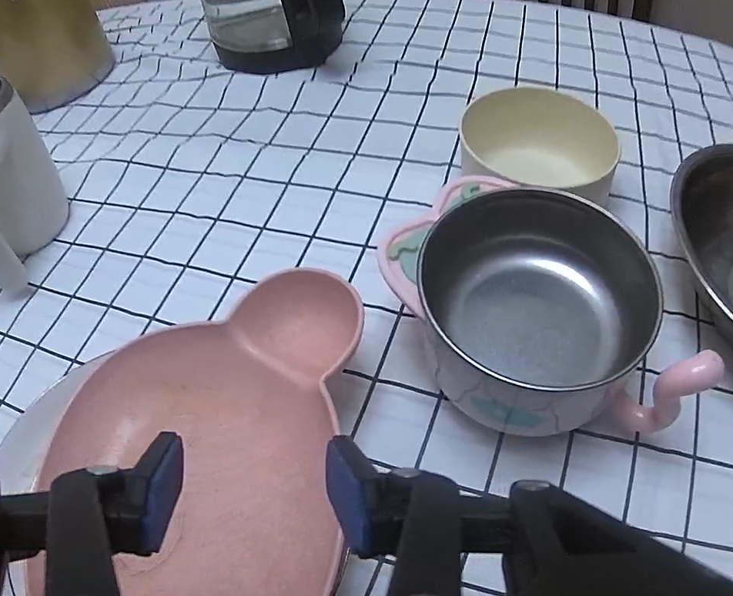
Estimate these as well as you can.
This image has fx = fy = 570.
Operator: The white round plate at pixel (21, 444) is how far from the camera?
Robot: Roughly 26.9 centimetres.
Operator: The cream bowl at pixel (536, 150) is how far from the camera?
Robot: Roughly 41.8 centimetres.
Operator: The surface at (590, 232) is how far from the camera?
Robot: Roughly 29.7 centimetres.
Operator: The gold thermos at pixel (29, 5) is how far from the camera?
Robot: Roughly 46.9 centimetres.
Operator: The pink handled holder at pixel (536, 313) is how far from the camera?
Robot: Roughly 30.8 centimetres.
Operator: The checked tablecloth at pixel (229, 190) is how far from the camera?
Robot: Roughly 43.1 centimetres.
